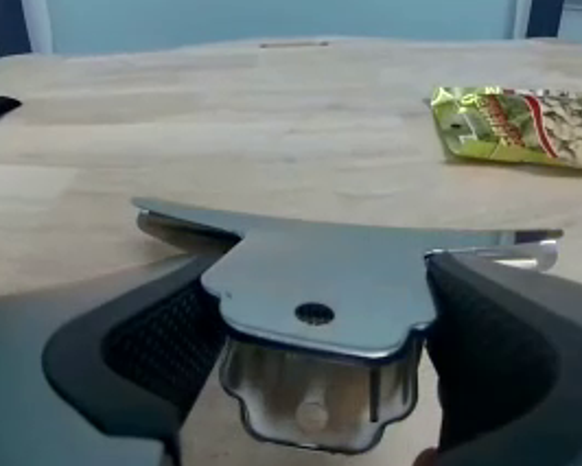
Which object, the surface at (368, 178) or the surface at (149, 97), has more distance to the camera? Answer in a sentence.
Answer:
The surface at (149, 97) lies farther out.
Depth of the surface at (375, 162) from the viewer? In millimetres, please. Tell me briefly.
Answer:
About 256 mm.
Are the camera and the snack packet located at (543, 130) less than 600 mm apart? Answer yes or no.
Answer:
yes
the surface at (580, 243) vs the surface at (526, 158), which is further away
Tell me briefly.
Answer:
The surface at (526, 158).
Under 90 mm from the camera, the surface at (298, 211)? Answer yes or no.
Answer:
no
